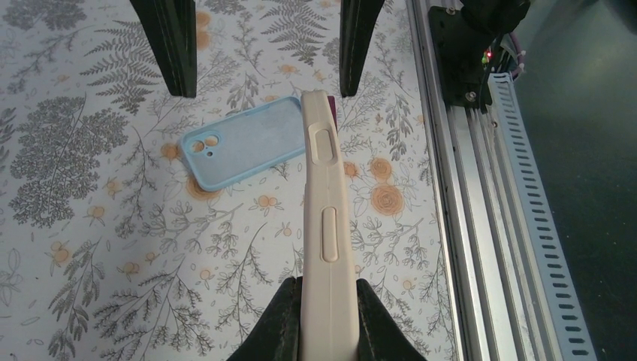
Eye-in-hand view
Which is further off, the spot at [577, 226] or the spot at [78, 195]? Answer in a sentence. Checking the spot at [577, 226] against the spot at [78, 195], the farther from the camera turns out to be the spot at [577, 226].
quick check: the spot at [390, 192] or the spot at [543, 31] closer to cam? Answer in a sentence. Depth-wise, of the spot at [390, 192] and the spot at [543, 31], the nearer is the spot at [390, 192].
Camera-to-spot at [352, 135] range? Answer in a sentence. The estimated depth of the spot at [352, 135] from the camera is 40.8 cm.
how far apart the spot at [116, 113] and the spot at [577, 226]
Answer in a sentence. A straight line from the spot at [116, 113] to the spot at [577, 226] would be 56.9 cm long.
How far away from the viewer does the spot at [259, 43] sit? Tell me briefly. The scene depth at the spot at [259, 43] is 45.0 cm.
